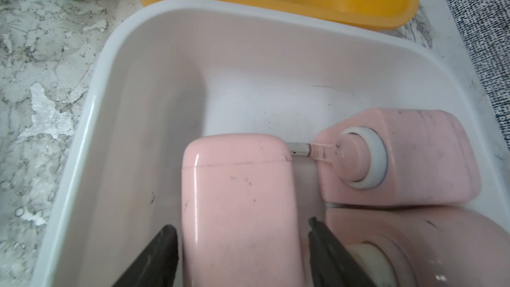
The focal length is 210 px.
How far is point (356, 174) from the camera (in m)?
0.132
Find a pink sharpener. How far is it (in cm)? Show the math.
Location: (243, 262)
Edges: (182, 225), (297, 213)
Size in pixels = √((297 - 182)² + (225 - 213)²) = 116 px
Actual size ≈ 5.0 cm
Distance = focal length · actual size / size in pixels = 210 · 5.0 / 116 = 9.1 cm
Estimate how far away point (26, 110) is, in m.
0.160
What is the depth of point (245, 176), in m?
0.095
